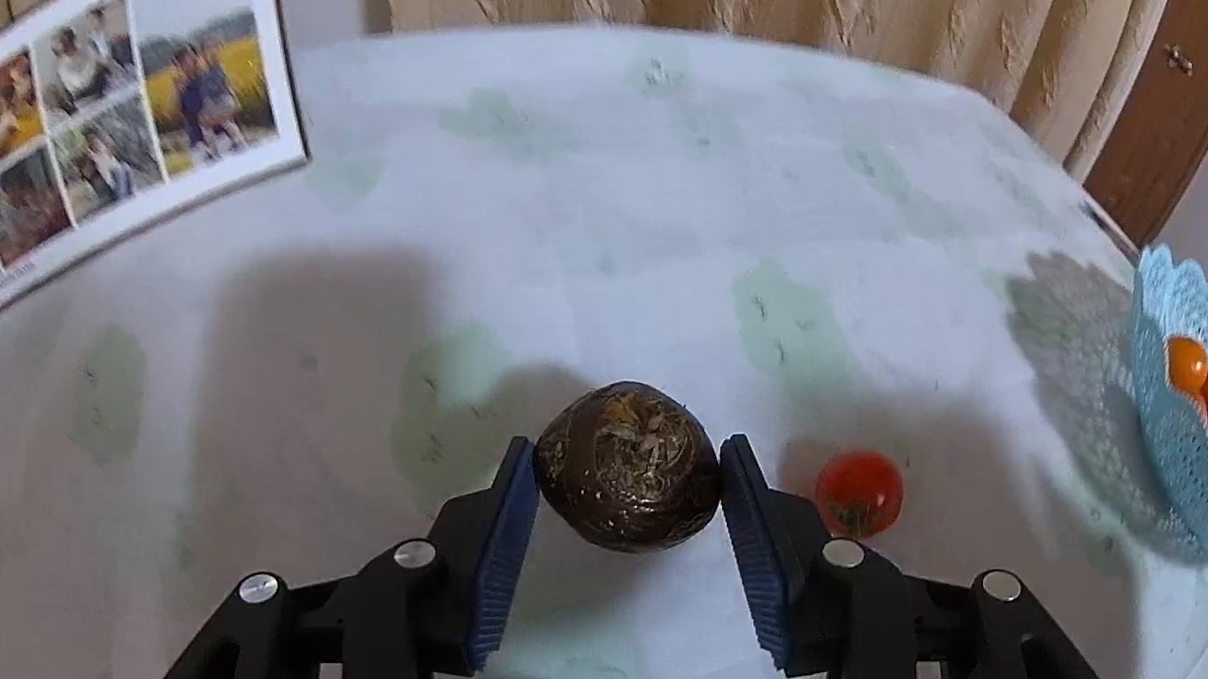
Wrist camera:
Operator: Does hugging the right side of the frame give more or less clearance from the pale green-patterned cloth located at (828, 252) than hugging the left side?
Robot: less
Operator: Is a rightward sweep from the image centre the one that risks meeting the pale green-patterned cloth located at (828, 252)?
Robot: yes
